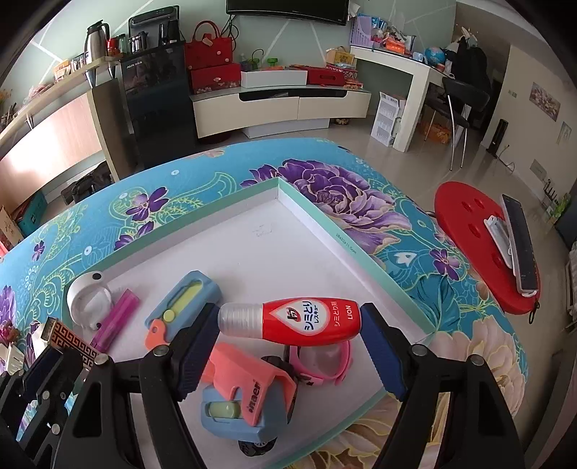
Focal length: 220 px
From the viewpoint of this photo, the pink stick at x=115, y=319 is 155 mm away.
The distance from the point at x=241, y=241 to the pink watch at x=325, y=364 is 145 mm.
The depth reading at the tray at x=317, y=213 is 222 mm.
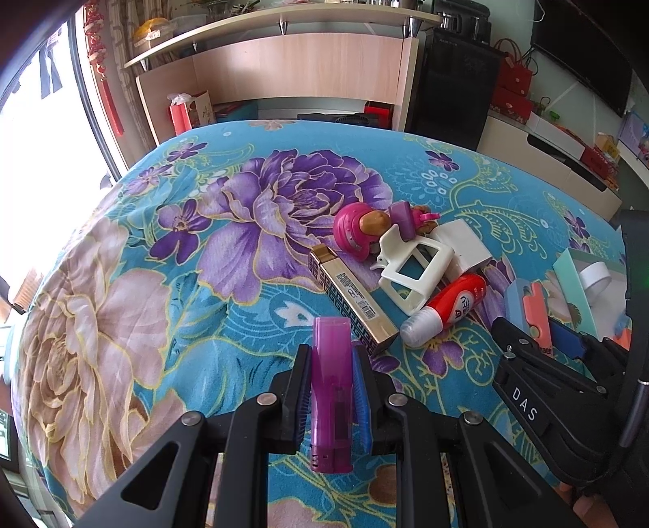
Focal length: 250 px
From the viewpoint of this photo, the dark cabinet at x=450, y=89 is 757 mm away.
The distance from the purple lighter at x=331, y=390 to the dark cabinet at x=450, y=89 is 1256 mm.
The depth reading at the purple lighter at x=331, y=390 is 109 mm.
